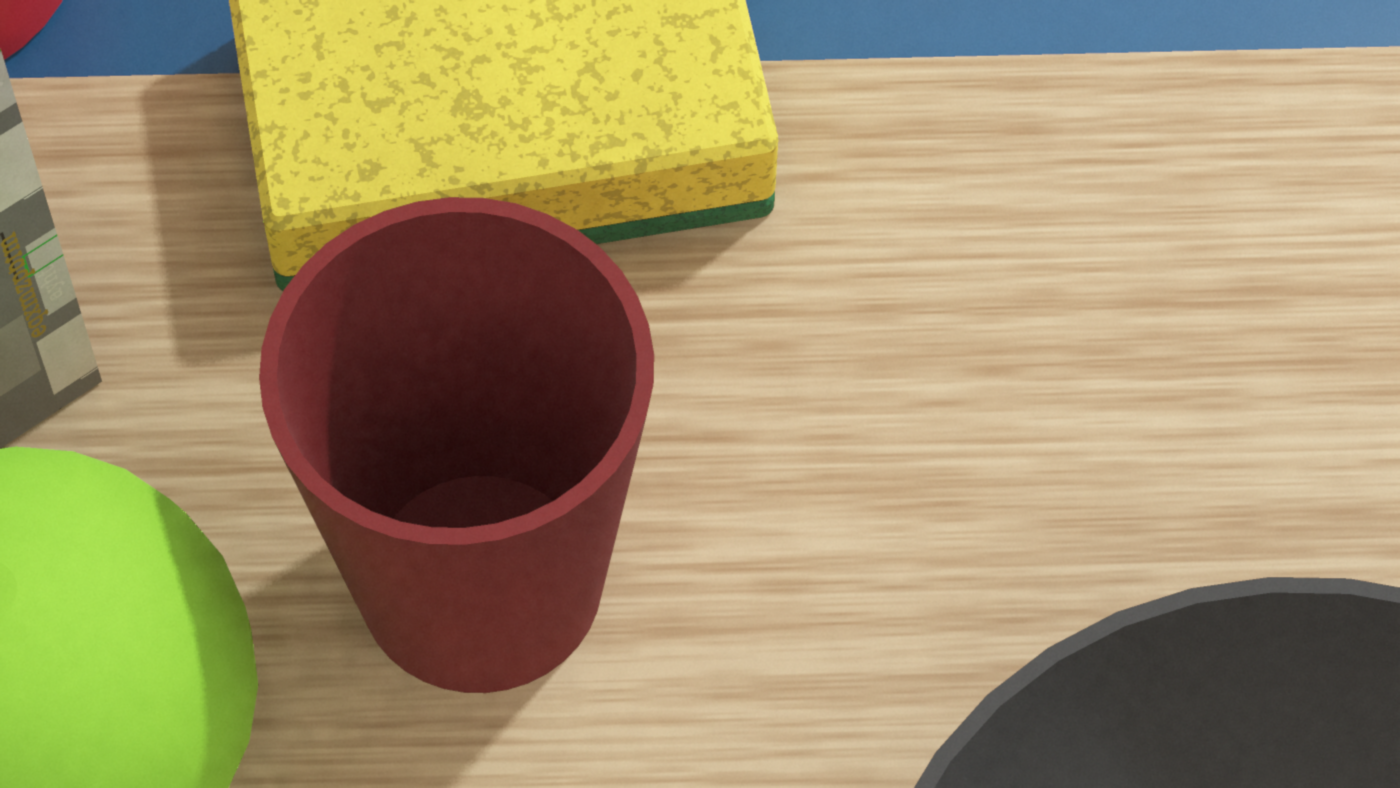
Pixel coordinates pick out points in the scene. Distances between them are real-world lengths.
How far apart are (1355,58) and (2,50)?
0.28 m

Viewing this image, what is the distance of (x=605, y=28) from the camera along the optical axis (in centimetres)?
67.5

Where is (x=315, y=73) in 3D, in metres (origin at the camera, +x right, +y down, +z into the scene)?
(-0.076, -0.063, 0.669)

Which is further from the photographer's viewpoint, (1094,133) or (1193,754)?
(1094,133)

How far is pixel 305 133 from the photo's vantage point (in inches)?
26.08

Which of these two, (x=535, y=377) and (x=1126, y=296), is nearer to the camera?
(x=535, y=377)

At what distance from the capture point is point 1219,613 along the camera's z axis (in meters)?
0.59

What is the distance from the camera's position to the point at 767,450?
0.66 metres

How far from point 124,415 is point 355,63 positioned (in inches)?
3.25

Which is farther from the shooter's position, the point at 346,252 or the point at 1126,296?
the point at 1126,296

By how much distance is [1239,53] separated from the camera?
707mm

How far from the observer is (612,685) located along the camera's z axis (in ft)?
2.10

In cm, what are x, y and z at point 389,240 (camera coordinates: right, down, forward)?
(-5.4, -2.7, 58.8)

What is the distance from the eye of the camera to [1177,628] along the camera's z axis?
59.4cm

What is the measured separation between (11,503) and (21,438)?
9.0cm

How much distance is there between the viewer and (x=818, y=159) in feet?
2.27

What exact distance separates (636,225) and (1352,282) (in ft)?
0.47
